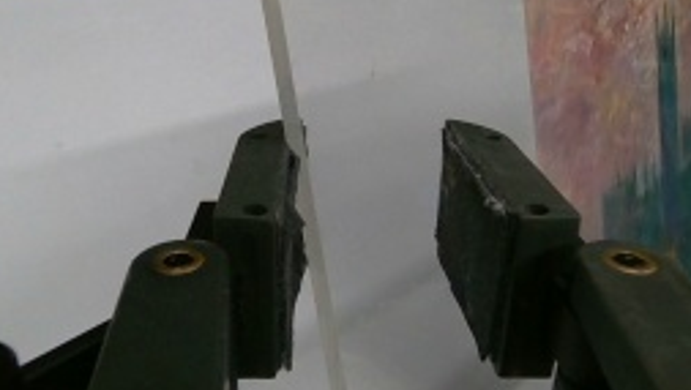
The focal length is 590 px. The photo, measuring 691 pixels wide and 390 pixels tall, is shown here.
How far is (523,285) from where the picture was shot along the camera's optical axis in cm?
8.3

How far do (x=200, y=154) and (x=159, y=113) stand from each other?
3.1 centimetres

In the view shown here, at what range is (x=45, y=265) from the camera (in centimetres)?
23.3

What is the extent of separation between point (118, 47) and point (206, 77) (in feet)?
0.159

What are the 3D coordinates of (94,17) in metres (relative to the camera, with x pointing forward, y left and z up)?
(0.317, 0.138, 0.097)

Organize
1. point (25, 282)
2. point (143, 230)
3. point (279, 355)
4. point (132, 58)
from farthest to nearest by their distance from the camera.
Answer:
point (132, 58) > point (143, 230) > point (25, 282) > point (279, 355)

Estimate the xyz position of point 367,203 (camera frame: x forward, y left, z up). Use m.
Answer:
(0.107, -0.004, -0.001)

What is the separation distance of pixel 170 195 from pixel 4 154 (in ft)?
0.238

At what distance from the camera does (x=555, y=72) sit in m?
0.159

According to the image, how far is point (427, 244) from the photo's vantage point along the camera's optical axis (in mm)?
121

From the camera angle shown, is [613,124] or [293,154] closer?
[293,154]

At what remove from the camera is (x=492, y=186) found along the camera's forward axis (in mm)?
89

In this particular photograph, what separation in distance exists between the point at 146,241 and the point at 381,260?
0.570 ft

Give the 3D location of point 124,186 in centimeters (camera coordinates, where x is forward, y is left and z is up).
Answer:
(26.8, 10.1, 0.4)

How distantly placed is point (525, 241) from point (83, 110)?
0.255 m

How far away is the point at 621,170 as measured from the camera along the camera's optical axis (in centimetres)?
18.5

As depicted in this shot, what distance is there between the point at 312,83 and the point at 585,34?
0.104m

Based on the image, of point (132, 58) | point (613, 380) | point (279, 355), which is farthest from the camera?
point (132, 58)

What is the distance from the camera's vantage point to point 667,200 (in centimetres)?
20.5

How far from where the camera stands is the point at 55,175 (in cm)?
25.7

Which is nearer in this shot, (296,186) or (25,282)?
(296,186)

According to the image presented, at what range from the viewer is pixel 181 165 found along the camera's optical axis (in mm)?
288

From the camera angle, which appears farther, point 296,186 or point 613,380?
point 296,186
